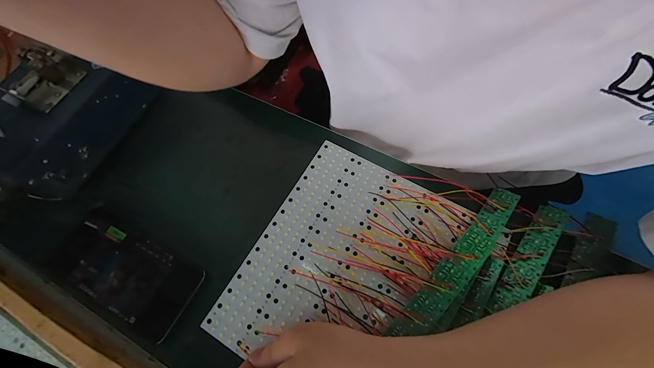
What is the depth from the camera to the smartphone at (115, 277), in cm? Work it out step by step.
Opposite edges: (70, 234), (183, 311)
Real size parallel to the image plane: about 13.8 cm
Size in the image = sqrt((183 - 70)^2 + (311 - 234)^2) = 137 px
Focal length: about 280 px
Depth = focal length * real size / size in the image = 280 * 13.8 / 137 = 28.2 cm
